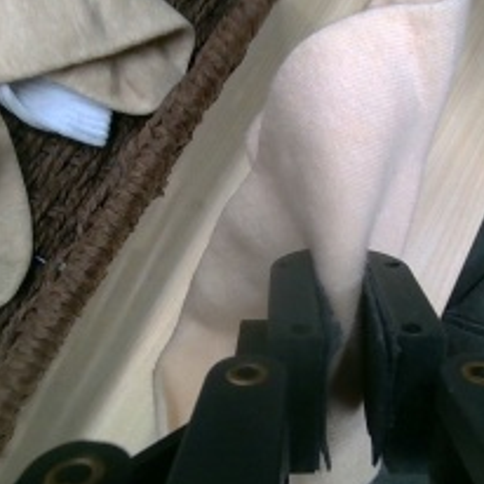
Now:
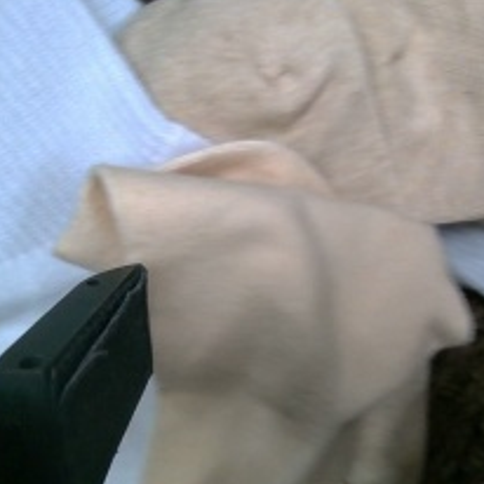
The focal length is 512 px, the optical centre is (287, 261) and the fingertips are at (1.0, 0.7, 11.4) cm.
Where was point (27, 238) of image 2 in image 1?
out of view
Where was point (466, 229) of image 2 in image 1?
[36, 86]
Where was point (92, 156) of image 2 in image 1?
out of view
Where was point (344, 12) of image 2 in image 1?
out of view
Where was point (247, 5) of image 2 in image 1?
out of view
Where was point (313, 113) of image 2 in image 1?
out of view
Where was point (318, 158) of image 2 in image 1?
out of view
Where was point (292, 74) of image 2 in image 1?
out of view
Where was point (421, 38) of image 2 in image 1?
out of view
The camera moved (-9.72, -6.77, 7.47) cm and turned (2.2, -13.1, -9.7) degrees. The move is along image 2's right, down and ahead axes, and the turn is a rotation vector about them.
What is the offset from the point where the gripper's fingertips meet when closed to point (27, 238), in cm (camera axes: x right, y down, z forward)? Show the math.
Match in image 1: out of view, so can't triangulate
Estimated depth ≈ 13.1 cm
Right of the camera = (x - centre x) · depth / focal length = (27 - 287) · 13.1 / 512 = -6.7 cm
Down from the camera = (y - centre y) · depth / focal length = (238 - 261) · 13.1 / 512 = -0.6 cm
Offset = (right, down, depth) - fingertips = (-6.7, -0.6, 13.1) - (1.0, 0.7, 11.4) = (-7.7, -1.3, 1.7) cm
Between the fingers? no
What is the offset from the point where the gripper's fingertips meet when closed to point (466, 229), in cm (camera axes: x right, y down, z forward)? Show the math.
Match in image 1: (36, 86)
Lens distortion: small
With the camera's turn undone = (36, 86) rotated by (-2.2, 13.1, 9.7) degrees = (198, 93)
Disparity in x = 198 - 466 = -268 px
Pixels from centre = 198 - 287 = -89 px
Depth = (focal length · move right - pixels from centre · move ahead) / disparity = (512 · (-9.72) - (-89) · 7.47) / (-268) = (-4976.64 - (-664.83)) / (-268) = -4311.81 / (-268) = 16.1 cm
Right of the camera = (x - centre x) · depth / focal length = (466 - 287) · 16.1 / 512 = 5.6 cm
Down from the camera = (y - centre y) · depth / focal length = (229 - 261) · 16.1 / 512 = -1.0 cm
Offset = (right, down, depth) - fingertips = (5.6, -1.0, 16.1) - (1.0, 0.7, 11.4) = (4.6, -1.7, 4.7) cm
Between the fingers? no
